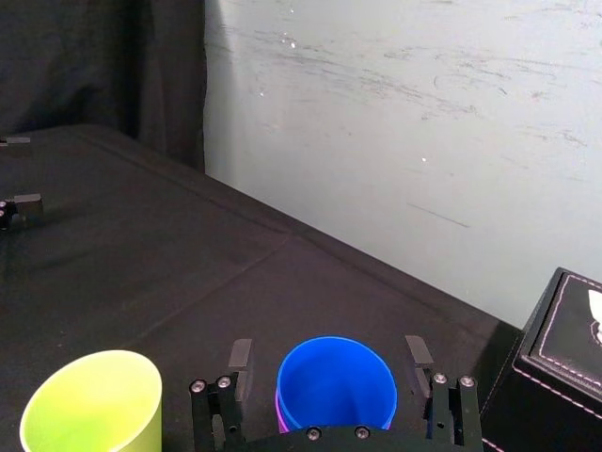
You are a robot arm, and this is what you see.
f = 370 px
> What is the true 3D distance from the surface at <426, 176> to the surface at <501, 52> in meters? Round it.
0.21 m
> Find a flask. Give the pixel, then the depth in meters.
flask not visible
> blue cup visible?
yes
